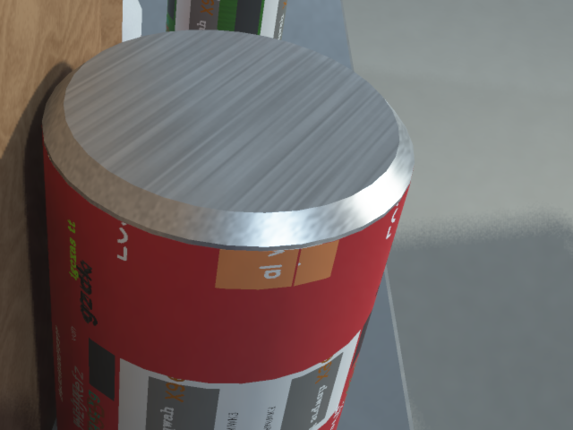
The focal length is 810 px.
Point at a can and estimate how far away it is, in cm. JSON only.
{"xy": [215, 232], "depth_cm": 13.4}
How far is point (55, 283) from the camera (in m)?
0.165
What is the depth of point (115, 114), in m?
0.152
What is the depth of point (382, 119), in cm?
16.5
